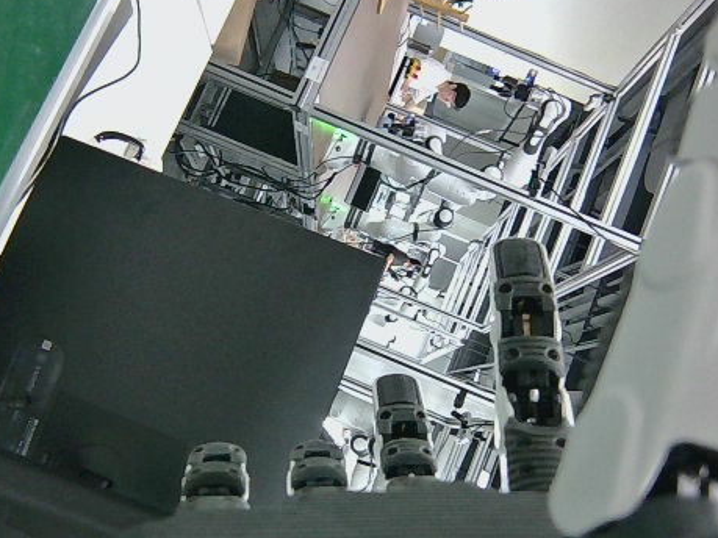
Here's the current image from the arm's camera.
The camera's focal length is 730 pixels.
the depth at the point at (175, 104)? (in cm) 116.8 cm
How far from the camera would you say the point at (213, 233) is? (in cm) 63.0 cm
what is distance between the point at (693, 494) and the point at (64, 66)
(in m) 0.250 m
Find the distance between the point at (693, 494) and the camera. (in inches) 2.8 in
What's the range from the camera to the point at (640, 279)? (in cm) 8.2 cm
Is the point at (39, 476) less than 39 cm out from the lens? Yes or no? no
